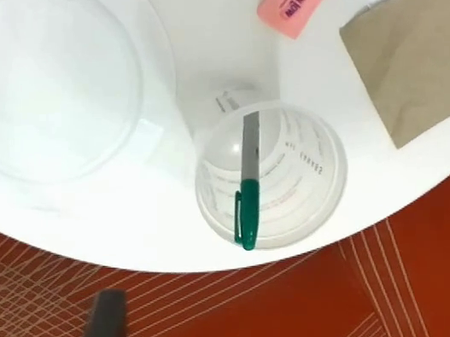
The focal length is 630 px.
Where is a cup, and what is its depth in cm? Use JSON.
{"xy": [301, 156], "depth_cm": 42.7}
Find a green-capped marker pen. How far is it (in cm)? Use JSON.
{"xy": [248, 200], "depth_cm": 37.7}
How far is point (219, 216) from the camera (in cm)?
40.0
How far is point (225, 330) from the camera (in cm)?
87.9
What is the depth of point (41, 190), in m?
0.475
